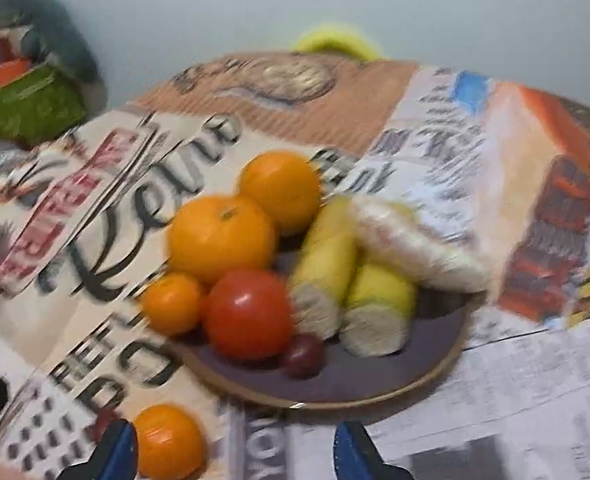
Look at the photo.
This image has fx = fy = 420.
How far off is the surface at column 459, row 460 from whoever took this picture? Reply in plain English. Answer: In camera coordinates, the surface at column 459, row 460 has a depth of 17.5 centimetres.
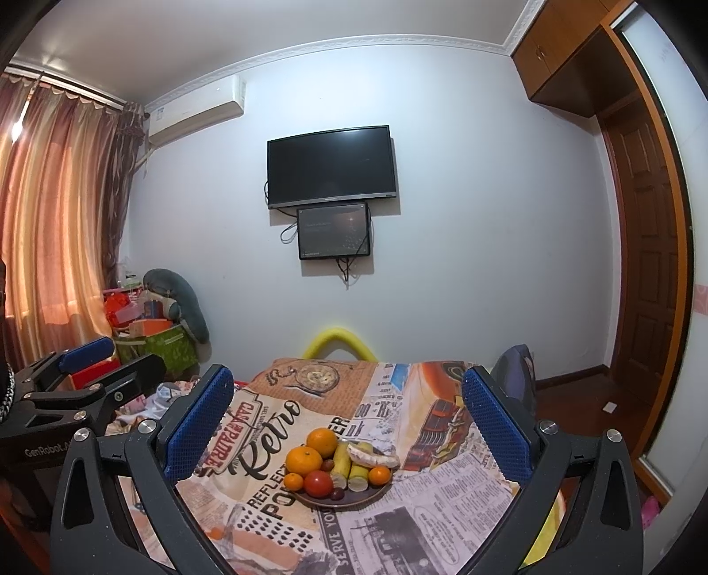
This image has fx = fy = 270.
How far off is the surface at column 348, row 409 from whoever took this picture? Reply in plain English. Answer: In camera coordinates, the surface at column 348, row 409 has a depth of 66.2 centimetres.
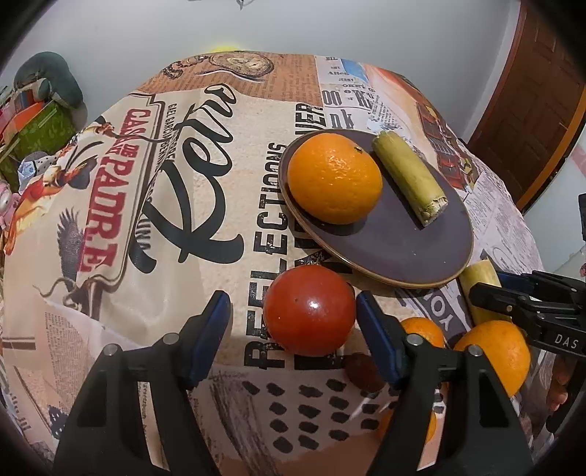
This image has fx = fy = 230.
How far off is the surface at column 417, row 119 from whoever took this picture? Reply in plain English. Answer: In camera coordinates, the surface at column 417, row 119 has a depth of 31.5 centimetres.
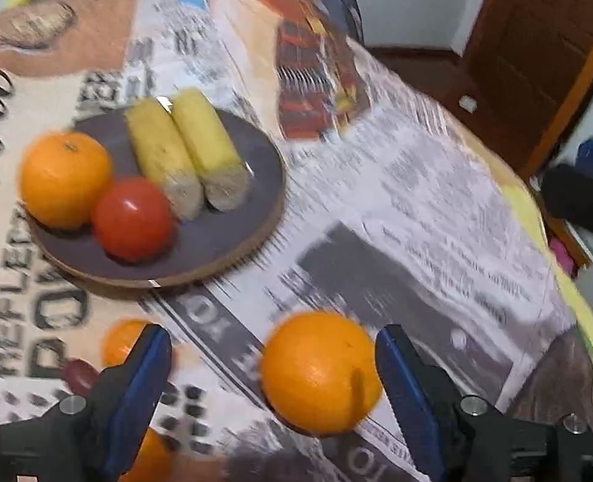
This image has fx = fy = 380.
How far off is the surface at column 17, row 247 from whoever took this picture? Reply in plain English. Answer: In camera coordinates, the surface at column 17, row 247 has a depth of 20.6 centimetres.
